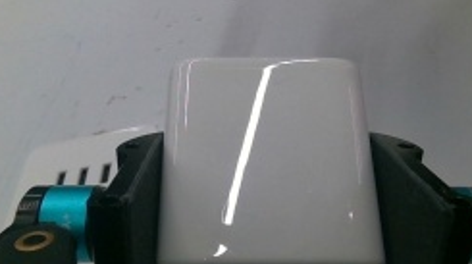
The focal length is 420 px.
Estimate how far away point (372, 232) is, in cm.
9.0
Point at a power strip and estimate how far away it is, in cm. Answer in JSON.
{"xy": [76, 162], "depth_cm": 23.6}
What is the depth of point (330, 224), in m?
0.091
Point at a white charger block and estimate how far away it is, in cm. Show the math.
Position in the image: (268, 214)
Opposite edges: (165, 171), (371, 168)
Span in pixels = √((371 - 165)² + (171 - 168)²) = 206 px
True span ≈ 4.8 cm
Distance from the camera = focal length × true span / span in pixels = 420 × 4.8 / 206 = 9.8 cm
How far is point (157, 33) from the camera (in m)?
0.341
